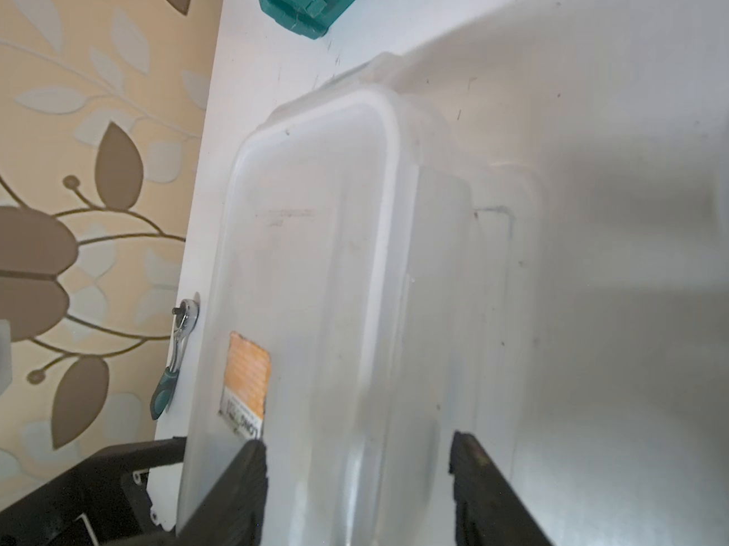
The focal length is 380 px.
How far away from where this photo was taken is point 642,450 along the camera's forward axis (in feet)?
0.38

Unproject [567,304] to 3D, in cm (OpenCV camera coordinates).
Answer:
(7.0, 1.0, 13.3)

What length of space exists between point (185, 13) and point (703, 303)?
0.69m

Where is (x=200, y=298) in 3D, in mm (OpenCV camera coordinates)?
(-187, 26, 423)

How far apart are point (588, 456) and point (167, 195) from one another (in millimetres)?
592

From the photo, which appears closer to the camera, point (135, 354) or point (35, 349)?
point (35, 349)

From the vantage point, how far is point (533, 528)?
0.232 ft

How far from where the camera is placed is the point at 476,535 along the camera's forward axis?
3.31 inches

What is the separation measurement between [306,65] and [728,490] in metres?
0.31

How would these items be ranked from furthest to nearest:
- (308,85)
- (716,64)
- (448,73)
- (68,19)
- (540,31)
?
(68,19)
(308,85)
(448,73)
(540,31)
(716,64)

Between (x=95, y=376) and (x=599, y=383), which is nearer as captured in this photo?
(x=599, y=383)

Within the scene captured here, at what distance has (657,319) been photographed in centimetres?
11.5

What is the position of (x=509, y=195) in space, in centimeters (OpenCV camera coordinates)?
(5.8, -3.0, 15.3)

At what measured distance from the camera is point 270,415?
0.407 ft

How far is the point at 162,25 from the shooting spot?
1.738 ft

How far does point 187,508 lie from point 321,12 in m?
0.28

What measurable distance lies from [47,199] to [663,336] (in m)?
0.62

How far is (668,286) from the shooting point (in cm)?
11.4

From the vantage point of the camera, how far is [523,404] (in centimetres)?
14.1

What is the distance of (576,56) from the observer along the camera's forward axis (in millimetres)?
138

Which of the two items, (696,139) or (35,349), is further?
(35,349)

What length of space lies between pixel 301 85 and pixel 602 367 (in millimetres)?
272

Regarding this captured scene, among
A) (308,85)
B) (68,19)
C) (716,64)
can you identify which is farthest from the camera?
(68,19)
